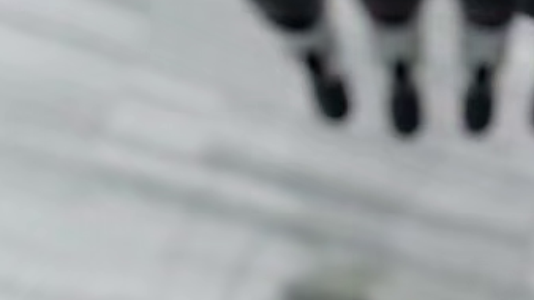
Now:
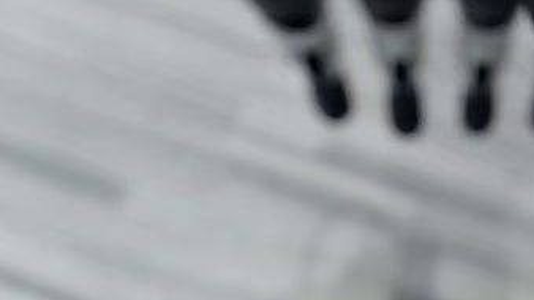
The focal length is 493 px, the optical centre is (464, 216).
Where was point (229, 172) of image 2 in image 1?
[96, 179]
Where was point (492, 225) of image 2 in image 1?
[378, 214]
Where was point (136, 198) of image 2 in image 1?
out of view
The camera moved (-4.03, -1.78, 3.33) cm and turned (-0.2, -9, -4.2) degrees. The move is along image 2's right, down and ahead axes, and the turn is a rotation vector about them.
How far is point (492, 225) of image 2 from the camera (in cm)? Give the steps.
Match in image 1: (378, 214)
Lens distortion: small
Corrected for the turn = (378, 214) rotated by (0.2, 9, 4.2) degrees = (457, 209)
Shift in x = 457 - 492 = -35 px
Pixels from centre = 457 - 464 = -7 px
Depth = (focal length * move right - pixels from centre * move ahead) / shift = (493 * (-4.03) - (-7) * 3.33) / (-35) = (-1986.79 - (-23.31)) / (-35) = -1963.48 / (-35) = 56.1 cm
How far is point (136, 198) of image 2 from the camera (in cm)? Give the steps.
Match in image 1: out of view, so can't triangulate
Estimated depth ≈ 55.6 cm
